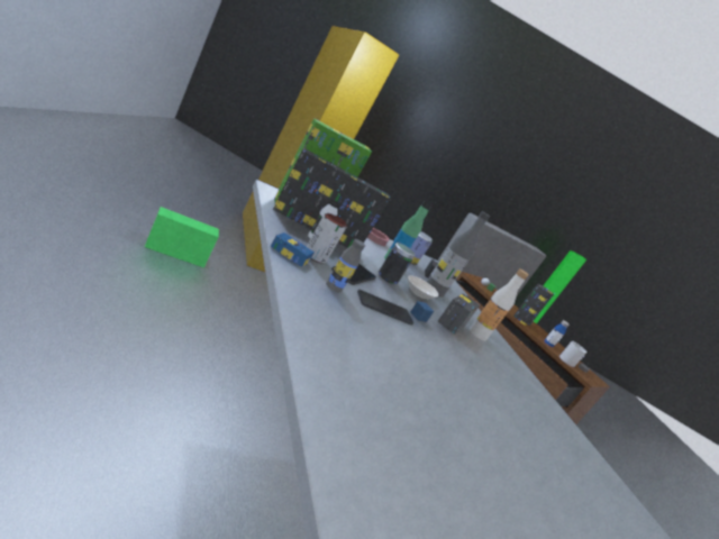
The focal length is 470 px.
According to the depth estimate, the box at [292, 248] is 1.2 meters from the camera.
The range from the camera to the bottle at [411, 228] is 1.5 meters.
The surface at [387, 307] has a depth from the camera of 1.2 meters.
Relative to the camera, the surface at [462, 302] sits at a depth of 1.3 meters.
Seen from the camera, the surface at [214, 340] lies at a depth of 2.1 meters.
